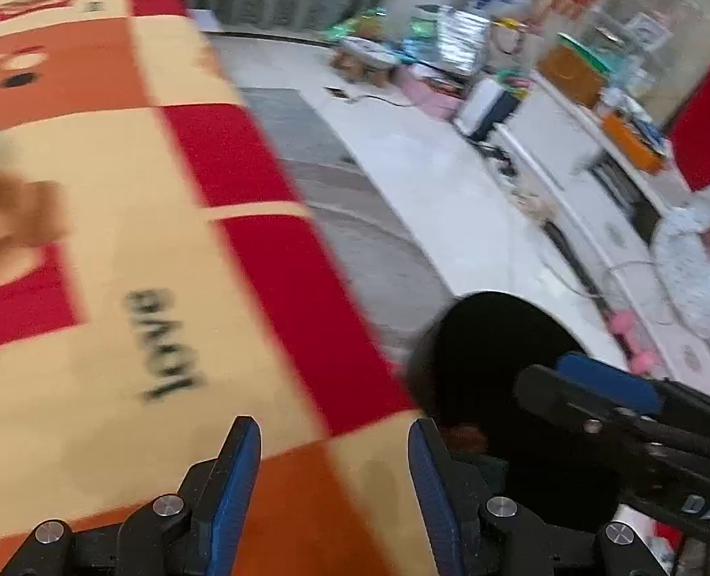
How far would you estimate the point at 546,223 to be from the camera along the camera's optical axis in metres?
1.531

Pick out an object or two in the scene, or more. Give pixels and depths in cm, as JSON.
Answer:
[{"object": "bin", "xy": [493, 350], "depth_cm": 32.4}, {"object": "white cabinet", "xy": [606, 183], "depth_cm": 135.0}]

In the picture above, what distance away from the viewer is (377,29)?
1773 mm

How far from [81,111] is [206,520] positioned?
0.307 meters

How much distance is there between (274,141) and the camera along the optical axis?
116.2 centimetres

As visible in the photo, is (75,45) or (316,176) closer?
(75,45)

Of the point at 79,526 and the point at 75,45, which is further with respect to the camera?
the point at 75,45

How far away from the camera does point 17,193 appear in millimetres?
180

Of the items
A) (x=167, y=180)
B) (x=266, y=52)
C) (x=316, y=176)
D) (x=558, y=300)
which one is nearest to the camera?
(x=167, y=180)

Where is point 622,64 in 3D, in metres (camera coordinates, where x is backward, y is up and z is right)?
(-1.291, 0.986, 1.139)

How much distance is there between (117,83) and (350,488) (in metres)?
0.350

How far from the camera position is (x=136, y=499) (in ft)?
0.411

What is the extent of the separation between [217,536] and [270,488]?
0.089 m

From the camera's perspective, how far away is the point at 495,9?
1.621 m

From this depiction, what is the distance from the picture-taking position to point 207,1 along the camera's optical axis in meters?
1.555

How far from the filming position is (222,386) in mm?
168

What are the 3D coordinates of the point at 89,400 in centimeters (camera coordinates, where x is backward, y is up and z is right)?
(-14.0, -4.4, -10.9)

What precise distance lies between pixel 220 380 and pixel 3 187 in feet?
0.618
